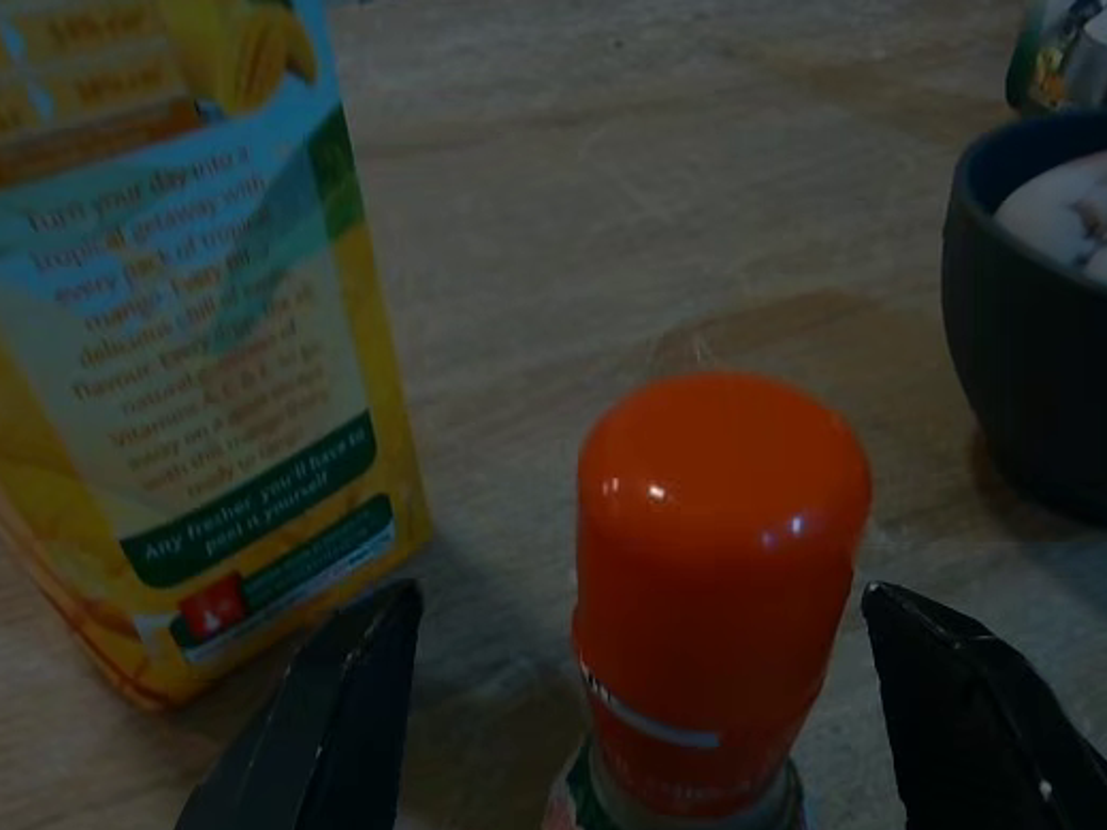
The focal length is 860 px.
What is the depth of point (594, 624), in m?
0.084
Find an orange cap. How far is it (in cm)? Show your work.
Location: (719, 619)
Endpoints: (579, 590), (846, 599)
Apparent size = √((846 − 579)² + (599 − 590)²) = 267 px
True size ≈ 2.5 cm
Depth = focal length × true size / apparent size = 860 × 2.5 / 267 = 8.1 cm
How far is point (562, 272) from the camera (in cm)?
28.5
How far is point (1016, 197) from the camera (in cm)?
16.9
